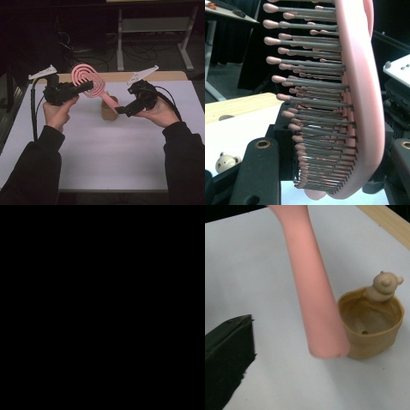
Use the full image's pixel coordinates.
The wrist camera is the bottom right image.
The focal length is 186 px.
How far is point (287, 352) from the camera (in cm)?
26.3
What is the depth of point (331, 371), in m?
0.25
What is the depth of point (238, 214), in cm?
45.8
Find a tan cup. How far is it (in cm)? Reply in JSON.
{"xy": [371, 322], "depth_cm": 25.6}
